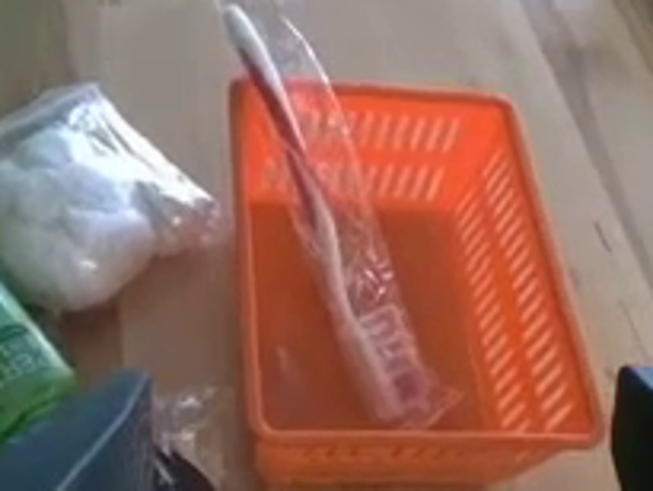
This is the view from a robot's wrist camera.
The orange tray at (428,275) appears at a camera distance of 41.4 centimeters.
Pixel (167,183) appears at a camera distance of 39.0 centimeters.
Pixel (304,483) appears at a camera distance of 34.2 centimeters.
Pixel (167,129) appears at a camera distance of 43.5 centimeters.
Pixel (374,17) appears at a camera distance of 51.1 centimeters.
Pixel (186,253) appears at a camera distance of 39.4 centimeters.
